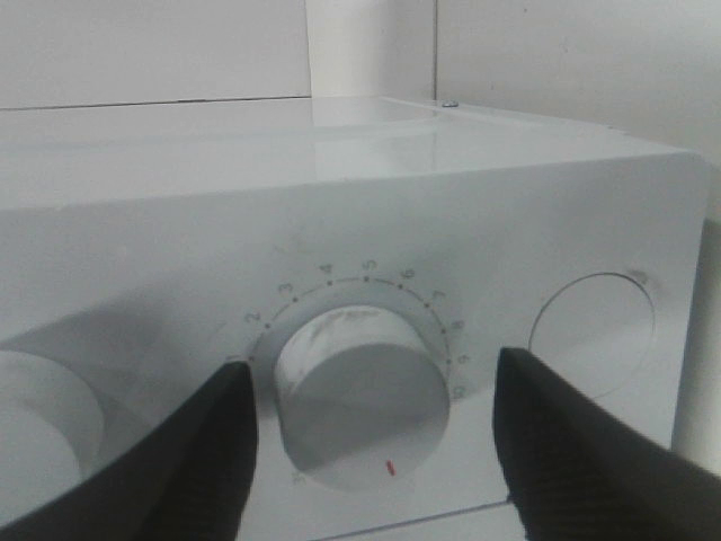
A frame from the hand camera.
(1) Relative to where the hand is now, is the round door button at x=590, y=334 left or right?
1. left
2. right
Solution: 2.
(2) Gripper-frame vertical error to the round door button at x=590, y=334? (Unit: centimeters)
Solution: 0.2cm up
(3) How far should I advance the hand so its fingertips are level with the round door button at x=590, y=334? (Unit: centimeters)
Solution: 2.2cm
